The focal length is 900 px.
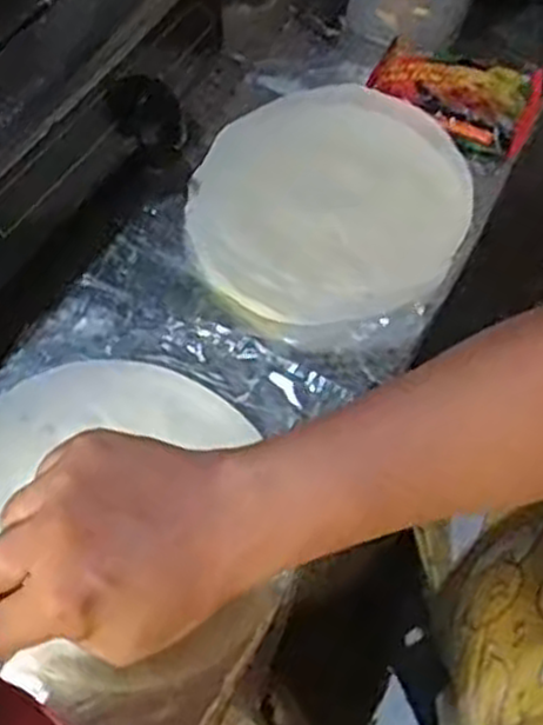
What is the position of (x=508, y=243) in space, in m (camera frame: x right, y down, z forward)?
(0.414, -0.215, 1.639)

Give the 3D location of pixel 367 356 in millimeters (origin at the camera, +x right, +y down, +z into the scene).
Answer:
(67, -6, 656)

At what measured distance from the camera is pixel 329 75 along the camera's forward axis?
32.41 inches

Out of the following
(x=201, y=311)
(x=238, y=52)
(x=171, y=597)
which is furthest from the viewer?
(x=238, y=52)

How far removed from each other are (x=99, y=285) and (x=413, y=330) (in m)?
0.23

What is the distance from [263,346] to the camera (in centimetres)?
63.9

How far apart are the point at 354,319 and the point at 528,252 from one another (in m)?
1.07

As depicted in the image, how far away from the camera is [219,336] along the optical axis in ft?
2.09

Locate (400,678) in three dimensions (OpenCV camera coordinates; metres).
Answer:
(0.148, 0.370, 1.128)

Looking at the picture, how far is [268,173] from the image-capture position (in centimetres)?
73.5

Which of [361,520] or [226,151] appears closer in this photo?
[361,520]

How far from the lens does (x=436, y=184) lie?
0.76 m

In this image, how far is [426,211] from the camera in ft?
2.44

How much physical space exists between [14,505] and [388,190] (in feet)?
1.53

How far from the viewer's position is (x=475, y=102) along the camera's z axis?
77.0 cm

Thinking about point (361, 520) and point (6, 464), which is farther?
point (6, 464)

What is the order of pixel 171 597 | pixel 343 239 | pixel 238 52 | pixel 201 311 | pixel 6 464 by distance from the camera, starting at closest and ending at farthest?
pixel 171 597, pixel 6 464, pixel 201 311, pixel 343 239, pixel 238 52

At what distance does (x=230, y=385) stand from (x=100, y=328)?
102 millimetres

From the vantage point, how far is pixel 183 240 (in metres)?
0.69

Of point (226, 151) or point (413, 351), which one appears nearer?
point (413, 351)

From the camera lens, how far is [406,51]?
2.667 ft

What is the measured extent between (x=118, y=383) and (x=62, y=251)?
11.8cm

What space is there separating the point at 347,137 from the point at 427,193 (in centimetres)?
8.4
